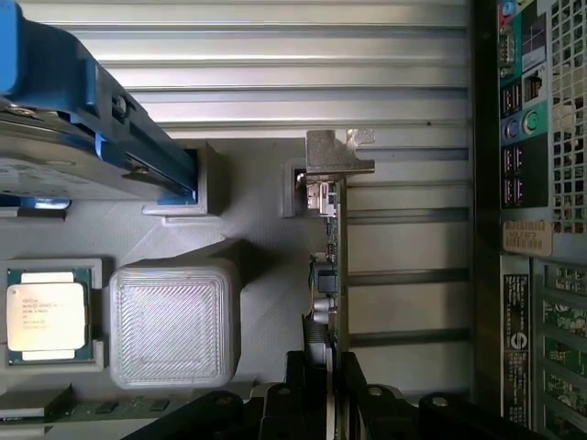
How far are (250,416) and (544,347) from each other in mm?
203

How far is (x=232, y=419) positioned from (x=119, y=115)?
8.3cm

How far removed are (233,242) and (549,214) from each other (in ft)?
0.539

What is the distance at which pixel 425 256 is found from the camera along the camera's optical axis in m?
0.235

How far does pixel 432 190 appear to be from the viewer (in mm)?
235

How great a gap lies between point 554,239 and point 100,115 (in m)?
0.198

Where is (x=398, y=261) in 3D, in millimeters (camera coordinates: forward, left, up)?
(234, -69, -24)

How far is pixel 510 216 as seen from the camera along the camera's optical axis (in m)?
0.207

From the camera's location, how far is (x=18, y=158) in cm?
10.2

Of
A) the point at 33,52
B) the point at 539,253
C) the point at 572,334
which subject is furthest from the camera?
the point at 572,334

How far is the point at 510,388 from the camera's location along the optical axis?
216 millimetres

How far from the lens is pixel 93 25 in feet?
0.736

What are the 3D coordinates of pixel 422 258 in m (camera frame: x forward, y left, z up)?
(0.235, -0.085, -0.023)

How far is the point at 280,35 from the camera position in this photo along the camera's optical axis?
23.0 centimetres

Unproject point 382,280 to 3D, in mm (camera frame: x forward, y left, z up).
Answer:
(234, -58, -36)

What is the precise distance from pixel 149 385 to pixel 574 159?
19.2cm

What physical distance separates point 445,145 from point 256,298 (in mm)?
157

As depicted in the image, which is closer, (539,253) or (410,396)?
(539,253)

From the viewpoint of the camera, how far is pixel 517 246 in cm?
20.1

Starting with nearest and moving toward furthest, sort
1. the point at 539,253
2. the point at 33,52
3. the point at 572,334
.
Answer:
the point at 33,52
the point at 539,253
the point at 572,334

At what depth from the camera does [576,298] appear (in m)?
0.205

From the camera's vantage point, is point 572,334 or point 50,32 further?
point 572,334

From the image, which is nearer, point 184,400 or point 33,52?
point 33,52
